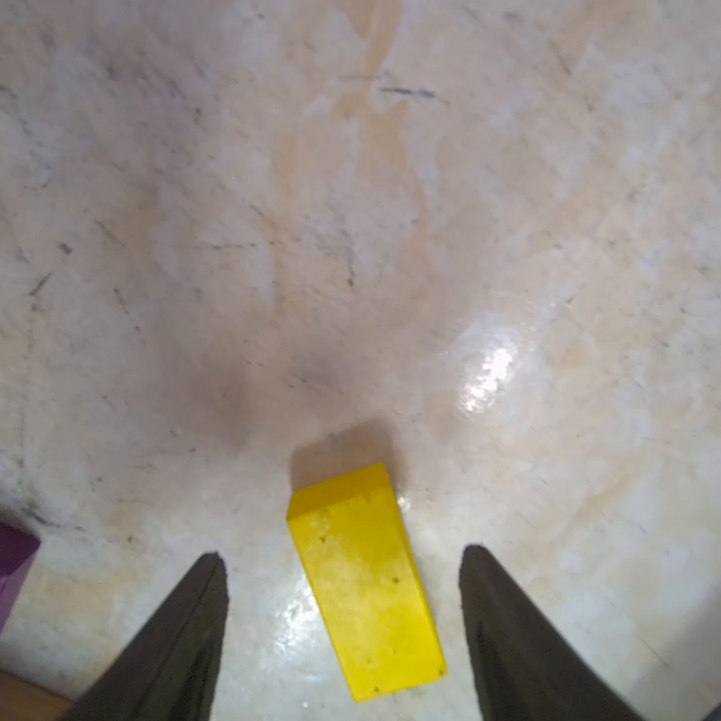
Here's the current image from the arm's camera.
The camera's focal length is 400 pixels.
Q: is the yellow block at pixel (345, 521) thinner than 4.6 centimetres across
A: yep
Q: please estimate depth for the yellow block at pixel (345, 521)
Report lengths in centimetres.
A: 10.9
